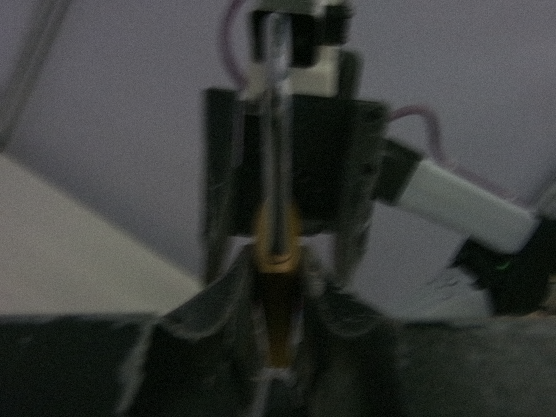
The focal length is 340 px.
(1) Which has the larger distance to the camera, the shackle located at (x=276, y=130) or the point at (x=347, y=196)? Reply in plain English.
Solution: The point at (x=347, y=196) sits farther back.
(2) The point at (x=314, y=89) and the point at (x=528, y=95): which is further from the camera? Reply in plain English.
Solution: The point at (x=528, y=95) lies farther out.
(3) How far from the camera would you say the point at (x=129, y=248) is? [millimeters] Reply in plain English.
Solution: The point at (x=129, y=248) sits about 645 mm away.
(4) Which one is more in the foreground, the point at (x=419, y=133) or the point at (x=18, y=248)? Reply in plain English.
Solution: The point at (x=18, y=248) is closer to the camera.
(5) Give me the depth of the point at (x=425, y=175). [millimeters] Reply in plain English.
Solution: It's roughly 331 mm from the lens.
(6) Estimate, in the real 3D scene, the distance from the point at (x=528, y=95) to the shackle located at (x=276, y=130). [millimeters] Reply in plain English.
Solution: It's about 729 mm.
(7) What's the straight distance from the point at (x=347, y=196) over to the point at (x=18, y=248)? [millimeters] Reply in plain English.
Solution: approx 514 mm
